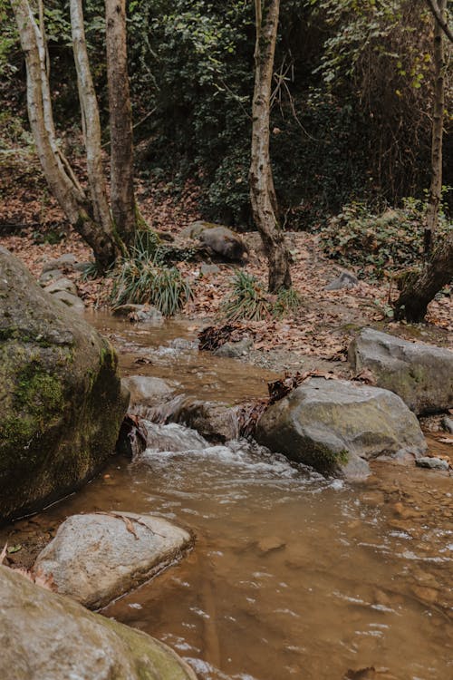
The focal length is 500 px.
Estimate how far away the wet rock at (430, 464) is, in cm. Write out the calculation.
Endpoints: (415, 461), (449, 464)
Real span: about 26.6 cm
Span in pixels = sqrt((449 - 415)^2 + (464 - 461)^2) = 34 px
Distance = focal length * real span / span in pixels = 500 * 26.6 / 34 = 391.2 cm
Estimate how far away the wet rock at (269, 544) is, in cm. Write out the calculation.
Endpoints: (256, 548), (284, 540)
Real span: about 15.9 cm
Span in pixels = sqrt((284 - 256)^2 + (548 - 540)^2) = 29 px
Distance = focal length * real span / span in pixels = 500 * 15.9 / 29 = 274.1 cm
